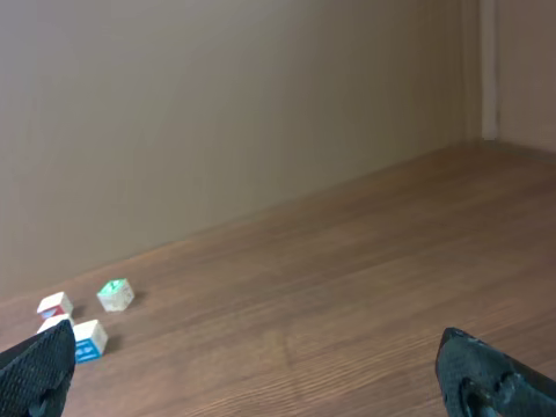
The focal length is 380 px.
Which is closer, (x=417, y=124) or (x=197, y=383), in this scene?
(x=197, y=383)

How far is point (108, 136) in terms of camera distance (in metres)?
0.537

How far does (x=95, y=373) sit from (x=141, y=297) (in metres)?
0.127

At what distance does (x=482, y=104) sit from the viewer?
26.82 inches

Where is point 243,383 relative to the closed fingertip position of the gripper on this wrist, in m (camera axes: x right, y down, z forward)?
(-0.025, 0.120, 0.235)

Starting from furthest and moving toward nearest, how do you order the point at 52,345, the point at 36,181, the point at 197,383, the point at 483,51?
1. the point at 483,51
2. the point at 36,181
3. the point at 197,383
4. the point at 52,345

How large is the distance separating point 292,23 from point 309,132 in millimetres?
165

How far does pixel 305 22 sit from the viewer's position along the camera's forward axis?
0.557m

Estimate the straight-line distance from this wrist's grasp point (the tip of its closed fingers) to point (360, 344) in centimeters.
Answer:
27.1

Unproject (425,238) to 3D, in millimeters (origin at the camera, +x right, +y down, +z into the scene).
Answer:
(177, 36, 463)

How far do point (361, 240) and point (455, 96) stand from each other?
1.150 ft

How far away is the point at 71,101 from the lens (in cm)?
50.9

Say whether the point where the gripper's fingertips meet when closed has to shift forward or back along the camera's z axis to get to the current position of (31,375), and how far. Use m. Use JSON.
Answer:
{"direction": "back", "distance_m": 0.021}

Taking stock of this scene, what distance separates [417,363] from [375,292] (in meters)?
0.096

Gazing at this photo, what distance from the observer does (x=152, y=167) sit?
22.45 inches

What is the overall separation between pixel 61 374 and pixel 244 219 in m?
0.552

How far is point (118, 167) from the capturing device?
55.7 centimetres

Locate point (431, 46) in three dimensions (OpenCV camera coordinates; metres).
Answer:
(0.248, -0.263, 0.621)

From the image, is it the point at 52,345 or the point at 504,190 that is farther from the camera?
the point at 504,190

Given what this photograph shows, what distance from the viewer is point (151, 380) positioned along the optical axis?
35.7 cm

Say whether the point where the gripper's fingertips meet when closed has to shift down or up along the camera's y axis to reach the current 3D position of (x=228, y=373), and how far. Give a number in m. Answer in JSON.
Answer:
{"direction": "down", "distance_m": 0.117}

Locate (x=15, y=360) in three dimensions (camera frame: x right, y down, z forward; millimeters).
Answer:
(-51, 30, 70)

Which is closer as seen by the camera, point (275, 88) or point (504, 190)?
point (504, 190)

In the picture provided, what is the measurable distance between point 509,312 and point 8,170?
634 millimetres

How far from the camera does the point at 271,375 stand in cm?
33.0

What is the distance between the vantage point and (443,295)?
1.214ft

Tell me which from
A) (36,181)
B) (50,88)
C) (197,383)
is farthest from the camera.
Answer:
(36,181)
